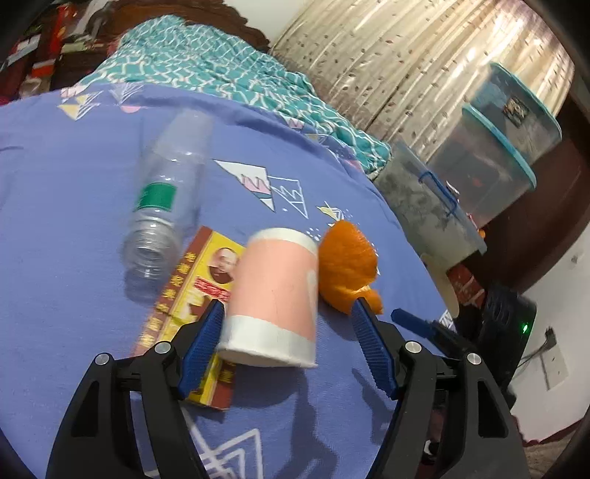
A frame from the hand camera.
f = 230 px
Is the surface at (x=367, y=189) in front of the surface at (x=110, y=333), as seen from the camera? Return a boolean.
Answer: False
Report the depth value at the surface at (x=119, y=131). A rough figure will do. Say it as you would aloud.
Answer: Twenty-one centimetres
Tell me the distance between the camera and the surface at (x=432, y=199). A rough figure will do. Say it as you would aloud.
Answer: Sixty centimetres
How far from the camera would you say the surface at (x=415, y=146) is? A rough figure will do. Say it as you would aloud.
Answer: One hundred fourteen centimetres
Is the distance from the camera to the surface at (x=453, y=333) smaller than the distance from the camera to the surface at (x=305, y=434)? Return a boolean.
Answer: False
